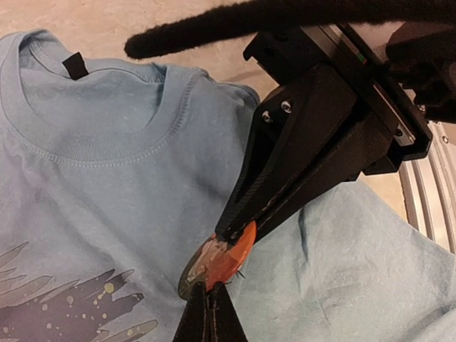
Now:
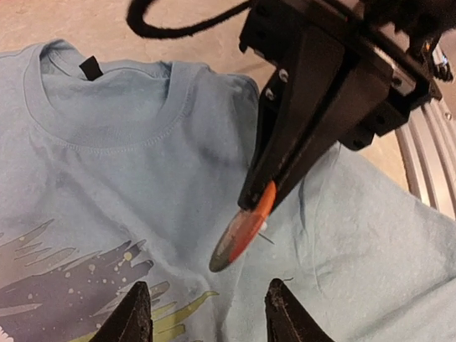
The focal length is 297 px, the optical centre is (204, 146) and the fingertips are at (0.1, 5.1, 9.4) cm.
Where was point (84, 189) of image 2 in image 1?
[61, 207]
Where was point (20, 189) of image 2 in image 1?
out of view
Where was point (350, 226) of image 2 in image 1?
[349, 258]
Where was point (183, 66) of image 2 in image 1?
[180, 72]
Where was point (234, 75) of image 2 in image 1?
[235, 86]
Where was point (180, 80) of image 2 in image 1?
[175, 87]
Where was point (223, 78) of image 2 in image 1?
[224, 88]
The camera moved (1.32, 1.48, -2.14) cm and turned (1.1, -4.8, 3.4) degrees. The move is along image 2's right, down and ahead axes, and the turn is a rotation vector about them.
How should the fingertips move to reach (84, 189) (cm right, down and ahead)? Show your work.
Match in image 1: (61, 207)
Lens distortion: too large to triangulate
Depth ≈ 17.8 cm
Right of the camera ≈ -7.7 cm
Down from the camera ≈ 2.7 cm
Offset = (right, down, depth) - fingertips = (-7.7, 2.7, 17.8) - (0.1, 5.1, 9.4) = (-7.8, -2.4, 8.4) cm
Between the fingers? no
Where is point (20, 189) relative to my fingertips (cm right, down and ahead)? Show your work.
Match in image 1: out of view, so can't triangulate
Depth ≈ 17.3 cm
Right of the camera ≈ -12.5 cm
Down from the camera ≈ 2.9 cm
Offset = (right, down, depth) - fingertips = (-12.5, 2.9, 17.3) - (0.1, 5.1, 9.4) = (-12.6, -2.2, 7.9) cm
Between the fingers? no
